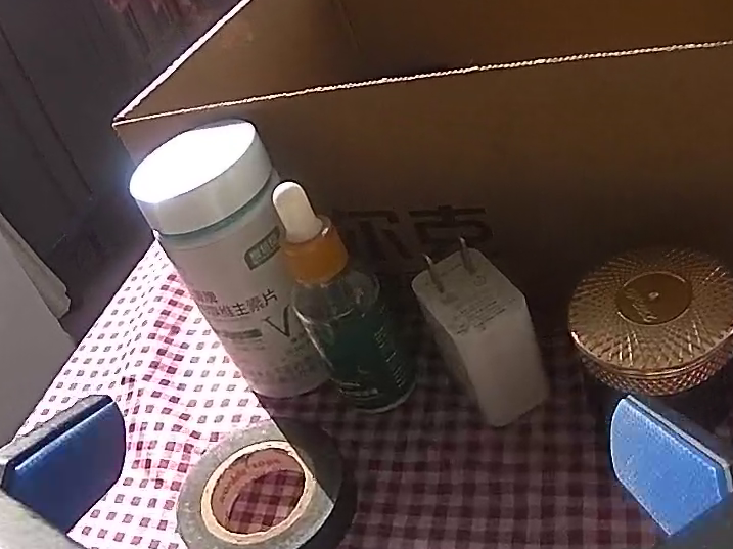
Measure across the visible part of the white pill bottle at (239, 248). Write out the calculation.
Physical span ≈ 10.9 cm
Edge pixels: (179, 135), (314, 390)
Span in pixels = sqrt((314 - 179)^2 + (390 - 135)^2) = 289 px
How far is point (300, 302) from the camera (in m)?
0.253
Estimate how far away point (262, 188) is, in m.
0.256
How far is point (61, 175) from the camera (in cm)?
120.4
